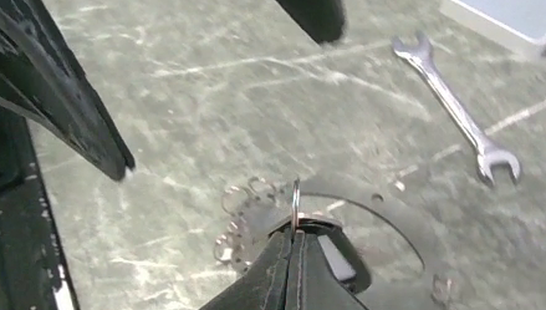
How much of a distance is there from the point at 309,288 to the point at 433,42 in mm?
437

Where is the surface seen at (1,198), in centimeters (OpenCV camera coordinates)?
(-21.8, 3.6, 45.3)

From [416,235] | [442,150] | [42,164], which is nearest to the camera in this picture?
[416,235]

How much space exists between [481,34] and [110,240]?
14.56 inches

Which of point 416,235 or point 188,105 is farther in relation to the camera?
point 188,105

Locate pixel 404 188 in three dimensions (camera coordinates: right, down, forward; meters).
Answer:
(0.104, 0.026, 0.415)

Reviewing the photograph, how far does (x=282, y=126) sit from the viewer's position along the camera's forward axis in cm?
46.1

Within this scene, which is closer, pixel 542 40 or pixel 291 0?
pixel 291 0

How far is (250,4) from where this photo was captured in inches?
21.38

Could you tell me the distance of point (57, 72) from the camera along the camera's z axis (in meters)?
0.134

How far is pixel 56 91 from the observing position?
0.138 metres

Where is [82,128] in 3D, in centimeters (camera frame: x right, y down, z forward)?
(-4.8, -0.7, 14.2)

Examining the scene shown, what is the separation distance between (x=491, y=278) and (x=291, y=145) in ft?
0.615

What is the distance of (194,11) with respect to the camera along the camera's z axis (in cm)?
54.6

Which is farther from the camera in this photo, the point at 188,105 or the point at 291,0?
the point at 188,105

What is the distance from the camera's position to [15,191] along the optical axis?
456 mm

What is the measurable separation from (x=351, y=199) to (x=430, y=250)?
0.072 meters

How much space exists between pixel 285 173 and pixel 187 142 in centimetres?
9.0

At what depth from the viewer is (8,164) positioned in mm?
462

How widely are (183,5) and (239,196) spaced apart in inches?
8.93

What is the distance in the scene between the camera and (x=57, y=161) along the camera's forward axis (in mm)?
470

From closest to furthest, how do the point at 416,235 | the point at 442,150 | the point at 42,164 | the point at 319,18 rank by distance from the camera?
the point at 319,18, the point at 416,235, the point at 442,150, the point at 42,164

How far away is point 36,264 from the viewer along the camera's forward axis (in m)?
0.419
